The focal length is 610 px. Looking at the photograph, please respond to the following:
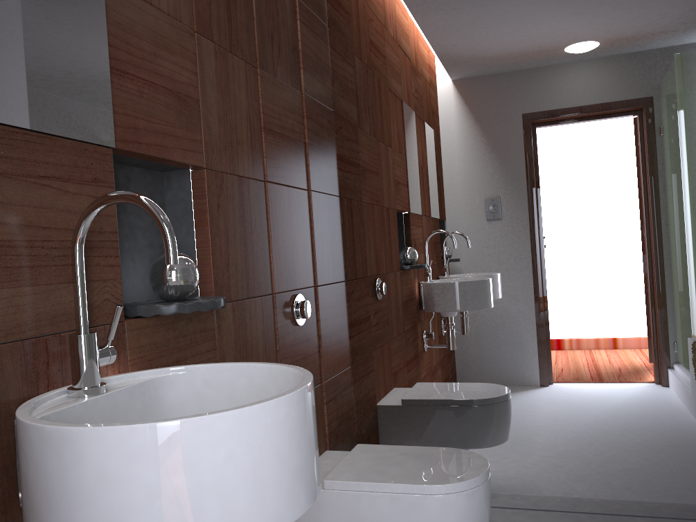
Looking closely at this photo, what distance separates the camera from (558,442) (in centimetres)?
208

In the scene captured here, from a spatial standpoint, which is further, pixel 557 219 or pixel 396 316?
pixel 396 316

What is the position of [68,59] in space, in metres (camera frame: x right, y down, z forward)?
(-0.47, -0.34, 1.03)

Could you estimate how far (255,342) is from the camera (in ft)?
5.29

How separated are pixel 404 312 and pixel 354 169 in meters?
0.56

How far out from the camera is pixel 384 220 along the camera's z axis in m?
2.25

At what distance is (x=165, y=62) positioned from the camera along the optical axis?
1304mm

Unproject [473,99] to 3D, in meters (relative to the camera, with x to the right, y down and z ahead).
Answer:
(0.44, -0.56, 2.14)

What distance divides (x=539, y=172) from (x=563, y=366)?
0.66m

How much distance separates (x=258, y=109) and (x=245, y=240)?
1.29 ft

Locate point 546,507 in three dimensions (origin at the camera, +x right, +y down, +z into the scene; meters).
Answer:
(0.68, 0.84, 2.10)

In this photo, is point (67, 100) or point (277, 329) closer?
point (67, 100)

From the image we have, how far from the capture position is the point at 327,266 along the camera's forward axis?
2130mm

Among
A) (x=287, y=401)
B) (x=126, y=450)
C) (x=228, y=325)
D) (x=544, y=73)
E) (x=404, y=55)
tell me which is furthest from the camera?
(x=404, y=55)

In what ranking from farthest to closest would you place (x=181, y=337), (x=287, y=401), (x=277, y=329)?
1. (x=277, y=329)
2. (x=181, y=337)
3. (x=287, y=401)

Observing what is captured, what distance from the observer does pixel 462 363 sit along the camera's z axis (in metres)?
2.18

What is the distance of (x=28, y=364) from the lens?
0.92m

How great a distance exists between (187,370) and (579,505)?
5.15ft

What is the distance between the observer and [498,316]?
2134mm

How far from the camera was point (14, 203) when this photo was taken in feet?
2.98

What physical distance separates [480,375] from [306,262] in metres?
0.75

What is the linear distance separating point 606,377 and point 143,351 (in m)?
1.53

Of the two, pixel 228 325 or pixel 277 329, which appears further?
pixel 277 329
